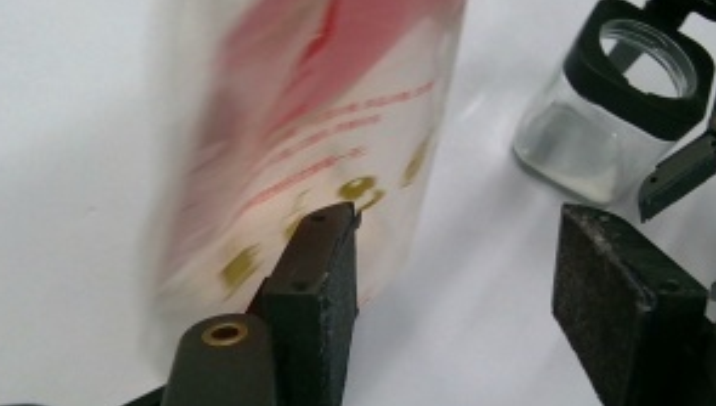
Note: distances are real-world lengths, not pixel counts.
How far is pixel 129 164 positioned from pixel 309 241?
204mm

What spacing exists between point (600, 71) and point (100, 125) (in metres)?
0.247

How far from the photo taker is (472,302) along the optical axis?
0.264 m

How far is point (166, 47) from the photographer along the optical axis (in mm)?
312

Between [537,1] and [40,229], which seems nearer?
[40,229]

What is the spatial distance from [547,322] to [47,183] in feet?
0.824

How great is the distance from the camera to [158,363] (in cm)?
22.1

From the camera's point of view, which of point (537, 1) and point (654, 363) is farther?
point (537, 1)

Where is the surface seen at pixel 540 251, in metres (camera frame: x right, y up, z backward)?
(0.102, -0.027, -0.287)

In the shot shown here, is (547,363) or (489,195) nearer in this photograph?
(547,363)

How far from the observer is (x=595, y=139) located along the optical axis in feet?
0.901

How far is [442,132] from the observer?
1.047 ft

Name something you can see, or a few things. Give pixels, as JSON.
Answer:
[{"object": "glass jar", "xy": [605, 110]}]

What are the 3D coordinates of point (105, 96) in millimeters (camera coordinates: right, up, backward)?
(-129, 54, -287)

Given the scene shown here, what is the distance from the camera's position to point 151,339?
22.6 cm

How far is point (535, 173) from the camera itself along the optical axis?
0.316 meters

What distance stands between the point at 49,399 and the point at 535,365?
0.211 m

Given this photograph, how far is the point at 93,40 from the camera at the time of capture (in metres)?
0.305
